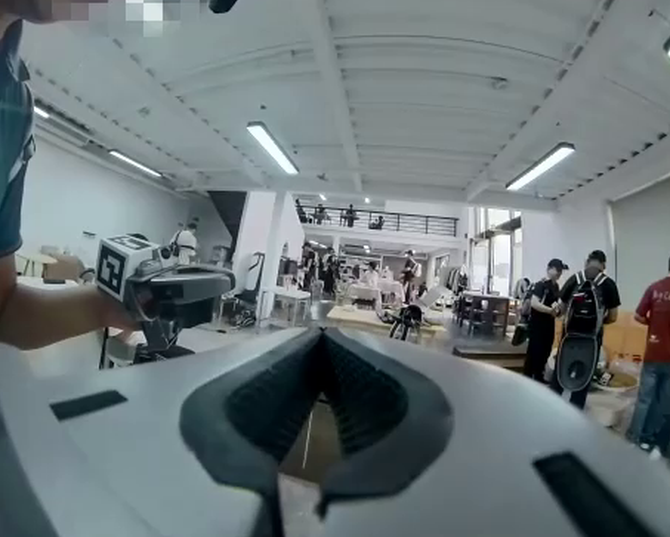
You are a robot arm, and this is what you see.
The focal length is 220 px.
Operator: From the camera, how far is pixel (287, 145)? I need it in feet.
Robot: 9.2 feet.
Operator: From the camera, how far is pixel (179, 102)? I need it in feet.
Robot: 5.8 feet.
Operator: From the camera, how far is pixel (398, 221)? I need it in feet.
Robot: 16.8 feet.
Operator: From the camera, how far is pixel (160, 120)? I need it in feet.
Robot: 7.1 feet.
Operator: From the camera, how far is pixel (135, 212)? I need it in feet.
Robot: 12.8 feet.
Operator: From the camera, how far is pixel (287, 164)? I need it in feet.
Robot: 8.9 feet.
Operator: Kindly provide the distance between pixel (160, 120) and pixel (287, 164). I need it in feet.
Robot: 6.7 feet.
